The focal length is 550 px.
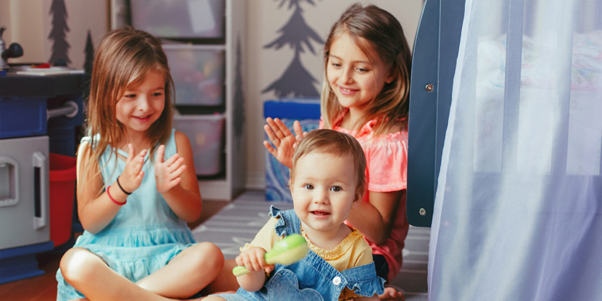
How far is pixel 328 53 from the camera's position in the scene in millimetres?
1394

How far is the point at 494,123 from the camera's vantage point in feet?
2.96

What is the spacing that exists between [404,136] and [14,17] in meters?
1.35

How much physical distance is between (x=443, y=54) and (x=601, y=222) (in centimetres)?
39

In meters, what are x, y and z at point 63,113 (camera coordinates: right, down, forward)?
(-0.72, -0.11, 1.68)

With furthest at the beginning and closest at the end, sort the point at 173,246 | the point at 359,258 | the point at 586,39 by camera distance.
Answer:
1. the point at 173,246
2. the point at 359,258
3. the point at 586,39

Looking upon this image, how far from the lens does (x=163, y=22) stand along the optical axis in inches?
99.3

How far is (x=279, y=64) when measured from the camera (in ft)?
9.14

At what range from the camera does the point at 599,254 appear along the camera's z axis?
0.88 metres

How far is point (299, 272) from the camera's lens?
3.27ft

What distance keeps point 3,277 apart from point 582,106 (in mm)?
1415

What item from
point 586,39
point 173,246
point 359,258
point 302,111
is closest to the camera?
point 586,39

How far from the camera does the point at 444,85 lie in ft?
3.37

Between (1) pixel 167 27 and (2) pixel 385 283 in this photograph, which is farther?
(1) pixel 167 27

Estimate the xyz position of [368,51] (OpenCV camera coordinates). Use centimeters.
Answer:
(15, -23, 126)

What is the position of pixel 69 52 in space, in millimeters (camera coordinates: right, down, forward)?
(-880, -372, 2082)

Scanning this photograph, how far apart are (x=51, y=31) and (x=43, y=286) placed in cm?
97

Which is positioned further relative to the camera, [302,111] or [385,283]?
[302,111]

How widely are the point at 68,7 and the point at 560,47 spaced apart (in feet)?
5.95

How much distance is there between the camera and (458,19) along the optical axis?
101 centimetres

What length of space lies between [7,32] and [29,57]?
132 mm

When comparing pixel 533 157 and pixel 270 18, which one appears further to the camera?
pixel 270 18

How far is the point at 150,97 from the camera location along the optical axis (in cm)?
130
